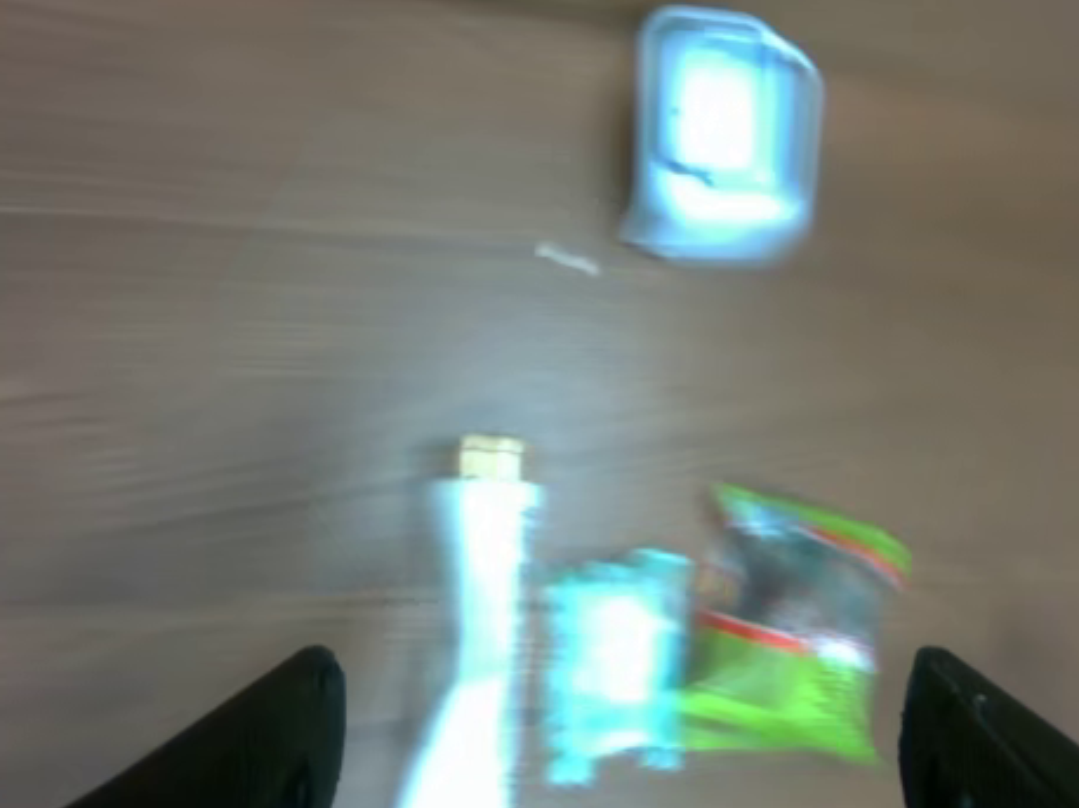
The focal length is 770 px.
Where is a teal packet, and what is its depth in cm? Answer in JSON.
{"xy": [618, 601], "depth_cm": 44.4}
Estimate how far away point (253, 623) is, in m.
0.41
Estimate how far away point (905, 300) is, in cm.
57.6
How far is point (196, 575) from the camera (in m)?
0.41
